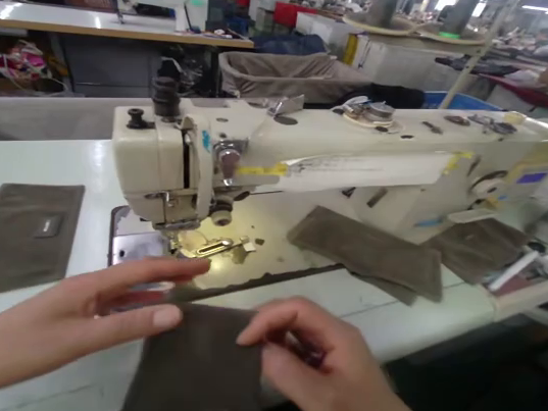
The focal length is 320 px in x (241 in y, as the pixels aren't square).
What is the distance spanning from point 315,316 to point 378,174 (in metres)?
0.182

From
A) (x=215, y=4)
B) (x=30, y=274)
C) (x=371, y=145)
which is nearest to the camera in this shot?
(x=371, y=145)

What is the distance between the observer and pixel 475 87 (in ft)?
8.660

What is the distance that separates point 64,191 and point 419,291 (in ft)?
1.541

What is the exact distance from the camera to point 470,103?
1.412m

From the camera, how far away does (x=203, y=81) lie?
1849mm

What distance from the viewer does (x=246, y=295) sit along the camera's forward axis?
35.8cm

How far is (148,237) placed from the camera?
1.329 feet

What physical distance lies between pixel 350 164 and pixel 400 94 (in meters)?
1.170

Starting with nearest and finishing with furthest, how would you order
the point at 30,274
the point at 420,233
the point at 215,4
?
the point at 30,274 < the point at 420,233 < the point at 215,4

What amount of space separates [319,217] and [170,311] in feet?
0.844

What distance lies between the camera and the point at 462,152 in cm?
32.4

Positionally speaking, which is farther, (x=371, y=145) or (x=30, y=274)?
(x=30, y=274)

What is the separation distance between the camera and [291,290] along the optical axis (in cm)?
36.9

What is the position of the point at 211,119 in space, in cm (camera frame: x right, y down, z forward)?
(-4.9, -9.2, 24.7)

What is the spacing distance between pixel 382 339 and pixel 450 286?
12.3 cm

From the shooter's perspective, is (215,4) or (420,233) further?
(215,4)

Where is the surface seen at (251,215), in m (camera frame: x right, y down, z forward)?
(-0.030, 0.015, 0.453)

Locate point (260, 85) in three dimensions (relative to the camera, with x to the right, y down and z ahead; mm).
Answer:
(-51, -643, 1205)

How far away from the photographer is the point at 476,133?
0.318 meters

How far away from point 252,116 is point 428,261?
327mm

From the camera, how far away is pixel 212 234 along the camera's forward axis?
1.380 ft
